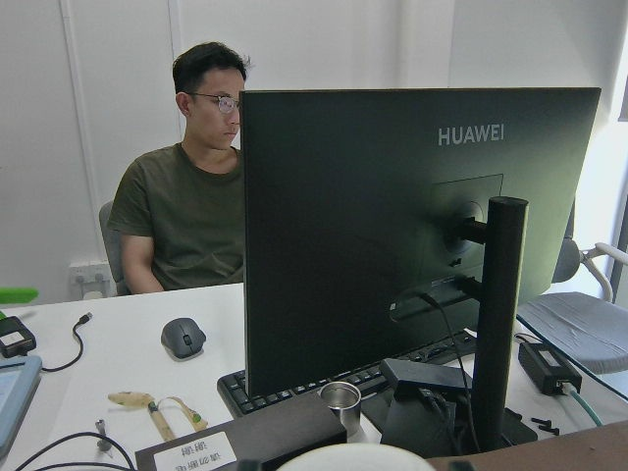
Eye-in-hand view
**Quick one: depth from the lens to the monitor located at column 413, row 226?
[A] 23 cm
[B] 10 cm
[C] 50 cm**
[C] 50 cm

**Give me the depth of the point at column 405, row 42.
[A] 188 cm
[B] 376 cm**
[A] 188 cm

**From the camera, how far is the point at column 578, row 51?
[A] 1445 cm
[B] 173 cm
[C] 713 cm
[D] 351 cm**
[B] 173 cm

